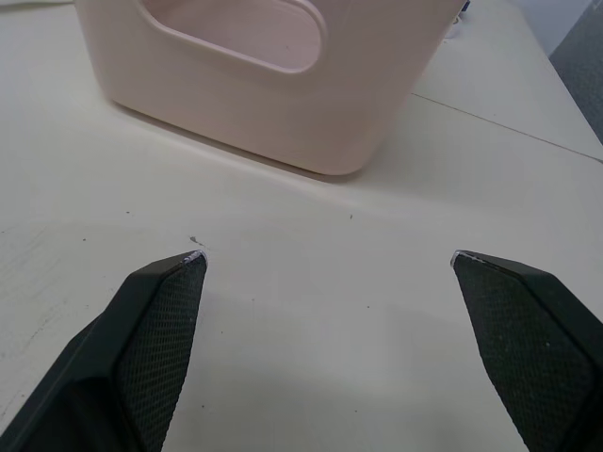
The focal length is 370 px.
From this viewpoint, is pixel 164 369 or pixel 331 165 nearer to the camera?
pixel 164 369

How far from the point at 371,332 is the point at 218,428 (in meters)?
0.07

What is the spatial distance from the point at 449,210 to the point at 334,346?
115 millimetres

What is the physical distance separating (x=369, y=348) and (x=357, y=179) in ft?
0.32

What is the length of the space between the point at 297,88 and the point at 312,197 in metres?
0.06

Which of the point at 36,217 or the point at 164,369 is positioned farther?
the point at 36,217

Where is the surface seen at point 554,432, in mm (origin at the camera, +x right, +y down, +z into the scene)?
(44, 37, 64)

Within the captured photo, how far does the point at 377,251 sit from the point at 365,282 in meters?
0.02

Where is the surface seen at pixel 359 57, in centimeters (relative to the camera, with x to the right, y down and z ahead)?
(2.1, -6.1, 13.6)

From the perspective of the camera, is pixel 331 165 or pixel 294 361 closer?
pixel 294 361

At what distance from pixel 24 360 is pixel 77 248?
0.04 m

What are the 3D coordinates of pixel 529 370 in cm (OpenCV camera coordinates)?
(4.4, 2.8, 7.0)

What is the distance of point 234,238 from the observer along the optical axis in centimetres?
15.7

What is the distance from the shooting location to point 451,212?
8.15 inches

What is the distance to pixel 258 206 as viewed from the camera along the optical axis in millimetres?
173

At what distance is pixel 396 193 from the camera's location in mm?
205

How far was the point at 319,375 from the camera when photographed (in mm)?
126

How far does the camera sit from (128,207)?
154mm

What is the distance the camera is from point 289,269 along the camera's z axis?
154 mm

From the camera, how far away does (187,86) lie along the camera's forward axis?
0.534 ft

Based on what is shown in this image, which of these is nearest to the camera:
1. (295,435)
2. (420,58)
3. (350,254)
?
(295,435)

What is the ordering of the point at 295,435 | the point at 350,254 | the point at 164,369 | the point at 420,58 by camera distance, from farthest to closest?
the point at 350,254 → the point at 420,58 → the point at 295,435 → the point at 164,369

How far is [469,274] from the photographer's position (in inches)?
3.75
